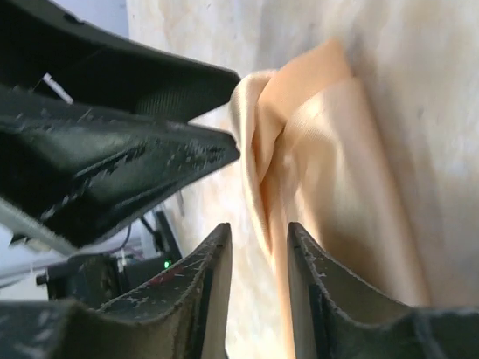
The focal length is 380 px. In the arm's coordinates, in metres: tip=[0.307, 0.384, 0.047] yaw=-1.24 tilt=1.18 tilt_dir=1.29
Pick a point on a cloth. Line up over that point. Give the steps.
Cloth: pixel (319, 183)
Spot straight below the gripper: (328, 215)
Error right in the image ≈ 0.014 m (as if seen from straight overhead; perspective puts the point's pixel left of the landing spot)
Error up in the image ≈ 0.020 m
Image right, in the arm's axes = (cos(yaw), sin(yaw)) = (cos(-1.24), sin(-1.24)) = (0.325, -0.946)
Image up, in the arm's axes = (-sin(yaw), cos(yaw)) = (0.946, 0.325)
Move = error right × image right + error up × image up = 0.014 × (0.325, -0.946) + 0.020 × (0.946, 0.325) = (0.023, -0.007) m
Goal = tip + move = (0.307, 0.384) + (0.023, -0.007) = (0.330, 0.377) m
Distance to move = √(0.023² + (-0.007)²) = 0.024 m
Lined up to begin with (within 0.02 m)? 0.024 ≥ 0.02, so no
